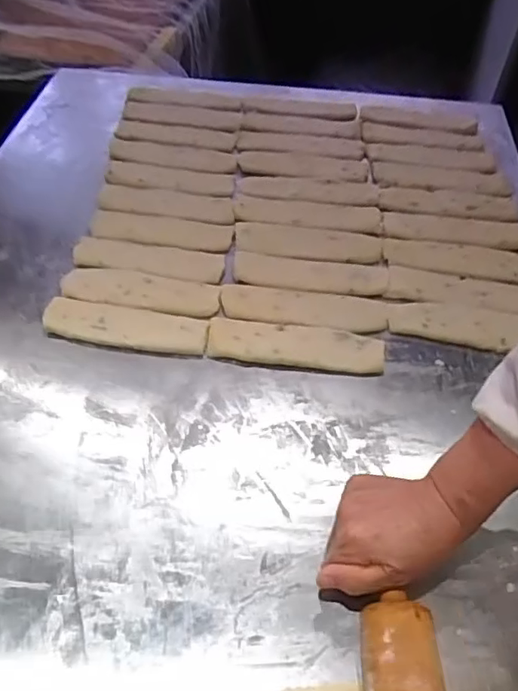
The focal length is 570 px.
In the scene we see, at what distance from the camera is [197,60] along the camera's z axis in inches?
56.61

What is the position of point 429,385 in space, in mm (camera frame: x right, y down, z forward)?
(183, 43, 612)

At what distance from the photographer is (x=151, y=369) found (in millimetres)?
606

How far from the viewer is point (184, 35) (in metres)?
1.318

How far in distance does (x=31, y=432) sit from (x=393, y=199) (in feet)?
1.907

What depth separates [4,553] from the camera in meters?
0.468

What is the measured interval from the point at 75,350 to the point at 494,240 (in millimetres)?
557

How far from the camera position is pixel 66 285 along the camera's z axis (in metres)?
0.669

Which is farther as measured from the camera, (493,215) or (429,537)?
(493,215)

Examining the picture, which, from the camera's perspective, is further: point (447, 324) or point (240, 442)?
point (447, 324)

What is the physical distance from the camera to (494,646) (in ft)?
1.456

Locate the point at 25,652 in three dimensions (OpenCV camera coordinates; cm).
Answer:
(-17.6, 23.2, 41.5)

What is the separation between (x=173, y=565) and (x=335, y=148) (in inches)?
27.29

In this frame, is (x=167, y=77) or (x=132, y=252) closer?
(x=132, y=252)

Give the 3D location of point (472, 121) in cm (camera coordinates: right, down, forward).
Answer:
(35.6, -37.4, 96.6)

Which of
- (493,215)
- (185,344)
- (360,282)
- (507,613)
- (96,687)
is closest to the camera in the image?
(96,687)

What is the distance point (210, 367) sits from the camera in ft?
2.009

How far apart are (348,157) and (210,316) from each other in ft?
1.309

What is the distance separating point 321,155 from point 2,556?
71.0 centimetres

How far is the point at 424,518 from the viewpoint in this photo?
42.8 centimetres

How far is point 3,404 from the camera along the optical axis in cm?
57.3

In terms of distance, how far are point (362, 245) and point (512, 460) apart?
0.410 metres

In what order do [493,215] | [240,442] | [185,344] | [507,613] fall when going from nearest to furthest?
[507,613], [240,442], [185,344], [493,215]
